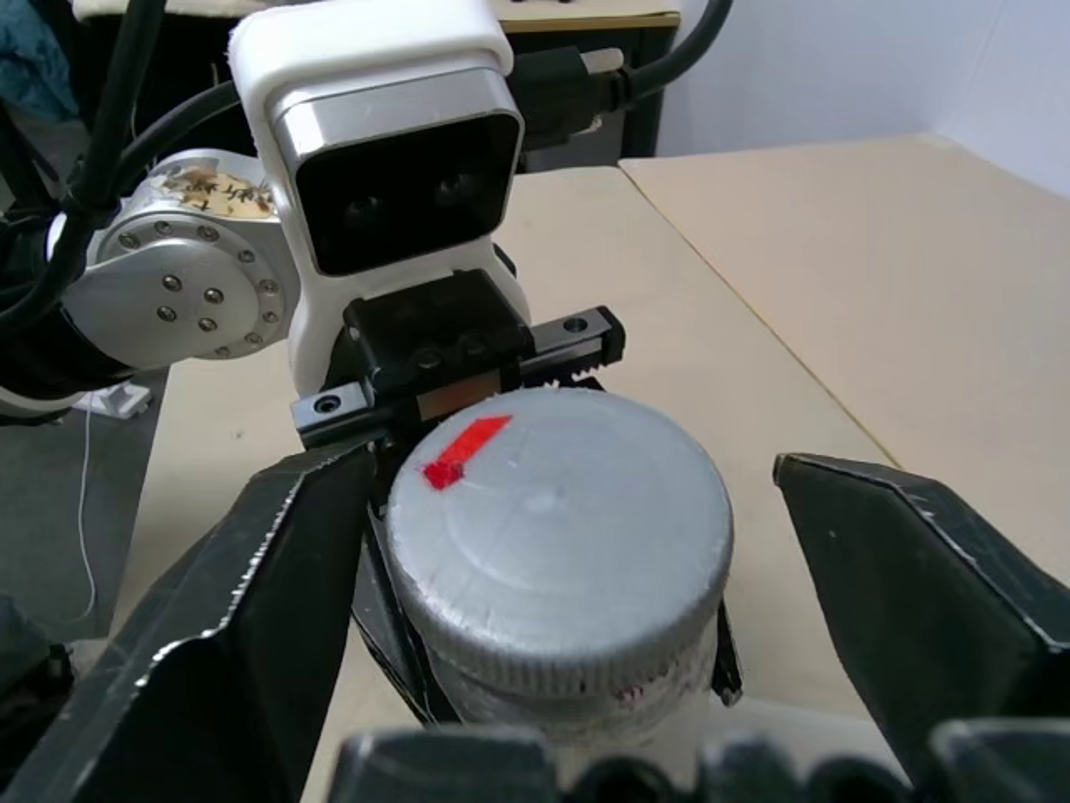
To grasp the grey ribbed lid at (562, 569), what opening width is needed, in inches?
Around 1.8 inches, I'd say.

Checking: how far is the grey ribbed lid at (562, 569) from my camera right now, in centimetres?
Maybe 8.4 centimetres.

